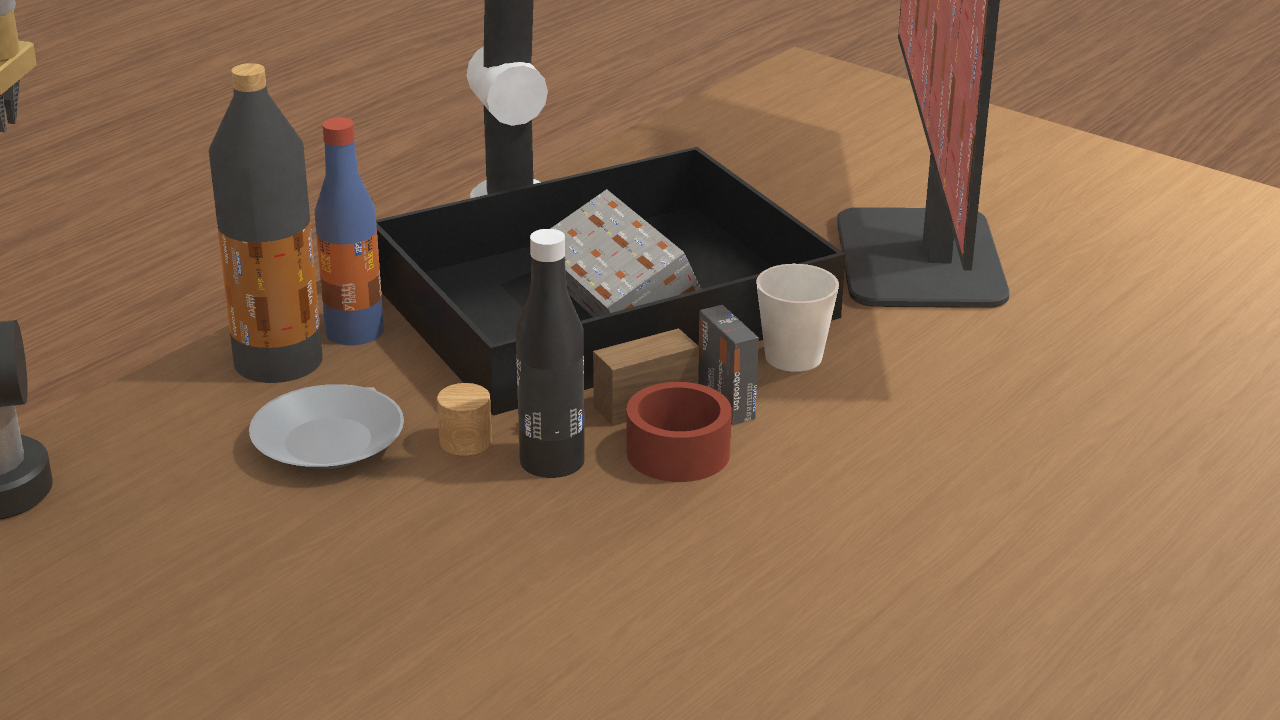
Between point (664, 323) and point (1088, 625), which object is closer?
point (1088, 625)

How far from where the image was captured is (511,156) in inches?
85.05

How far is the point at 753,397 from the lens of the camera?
1.850m

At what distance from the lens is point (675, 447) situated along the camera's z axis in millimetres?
1754

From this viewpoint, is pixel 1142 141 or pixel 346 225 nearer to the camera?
pixel 346 225

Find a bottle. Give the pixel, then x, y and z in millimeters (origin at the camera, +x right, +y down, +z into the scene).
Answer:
(550,366), at (-79, 6, 1717)

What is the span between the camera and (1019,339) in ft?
6.557

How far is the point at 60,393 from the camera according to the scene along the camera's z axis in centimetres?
324.2

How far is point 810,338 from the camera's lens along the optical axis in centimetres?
191.8

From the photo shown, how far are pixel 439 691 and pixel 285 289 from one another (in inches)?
20.13

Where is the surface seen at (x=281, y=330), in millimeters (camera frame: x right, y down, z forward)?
(-347, -29, 1890)

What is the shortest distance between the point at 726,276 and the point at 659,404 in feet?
1.044

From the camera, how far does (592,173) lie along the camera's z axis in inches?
85.06

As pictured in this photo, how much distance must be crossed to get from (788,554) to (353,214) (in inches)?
22.16

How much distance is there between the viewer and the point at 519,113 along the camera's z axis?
2.125 metres

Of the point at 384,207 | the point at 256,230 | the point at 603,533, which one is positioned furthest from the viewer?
the point at 384,207

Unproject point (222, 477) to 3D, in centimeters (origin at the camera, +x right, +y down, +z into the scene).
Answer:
(-38.0, 10.7, 177.5)

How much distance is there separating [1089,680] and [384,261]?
876mm
